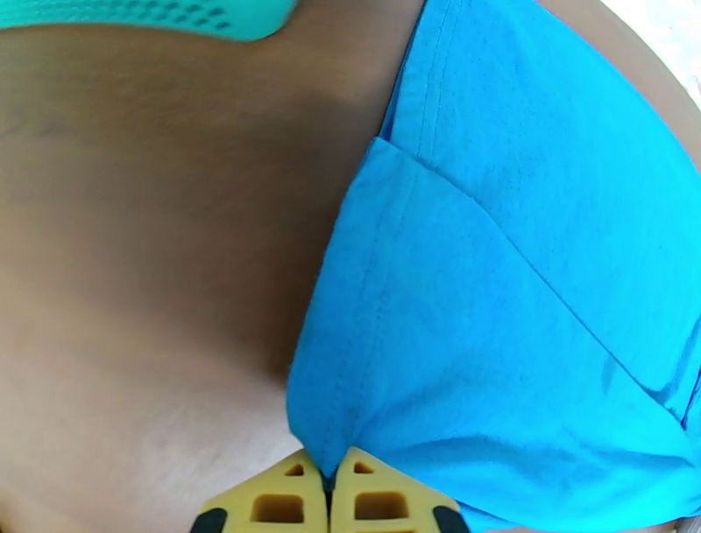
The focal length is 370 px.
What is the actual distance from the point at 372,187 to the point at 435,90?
60mm

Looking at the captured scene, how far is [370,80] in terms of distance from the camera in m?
0.15

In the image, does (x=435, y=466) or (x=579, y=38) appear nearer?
(x=435, y=466)

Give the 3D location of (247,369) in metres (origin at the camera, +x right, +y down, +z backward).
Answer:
(-0.035, 0.038, -0.144)

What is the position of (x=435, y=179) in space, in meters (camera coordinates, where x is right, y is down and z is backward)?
(0.043, -0.041, -0.149)

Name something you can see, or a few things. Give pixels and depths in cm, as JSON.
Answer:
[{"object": "blue garment", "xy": [490, 333], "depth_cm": 15.2}]

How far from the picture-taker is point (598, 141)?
168 millimetres

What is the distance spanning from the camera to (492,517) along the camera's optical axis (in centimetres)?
15.3

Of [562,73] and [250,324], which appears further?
[562,73]

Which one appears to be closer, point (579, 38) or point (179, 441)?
point (179, 441)

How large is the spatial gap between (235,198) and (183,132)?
39 millimetres

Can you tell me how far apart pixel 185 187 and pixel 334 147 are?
64mm

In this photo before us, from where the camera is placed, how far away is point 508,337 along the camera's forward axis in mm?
154

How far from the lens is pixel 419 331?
0.15m

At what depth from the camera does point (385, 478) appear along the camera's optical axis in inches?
2.82

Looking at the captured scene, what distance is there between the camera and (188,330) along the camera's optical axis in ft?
0.46

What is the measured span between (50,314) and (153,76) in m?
0.12

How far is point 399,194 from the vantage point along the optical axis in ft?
0.48
